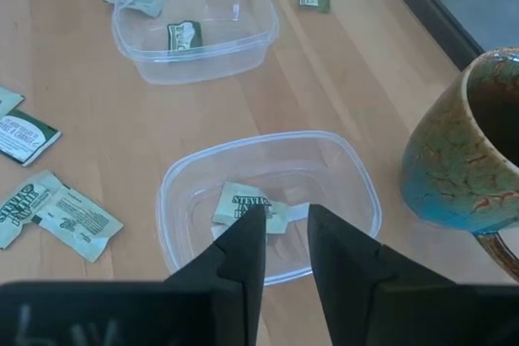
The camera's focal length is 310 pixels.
- How far off is the green packet located at (184, 32) from the hand's fingertips? No need to be exact.
- I'd put it at 11 in.
- Exercise: find the lateral displacement from the fingertips to the small green-white packet located at (19, 135). No need to be exact.
- 8 in left, approximately.
- How far should the end effector advance along its axis to be level with the small green-white packet located at (19, 135)? No need to be exact.
- The small green-white packet located at (19, 135): 6 in.
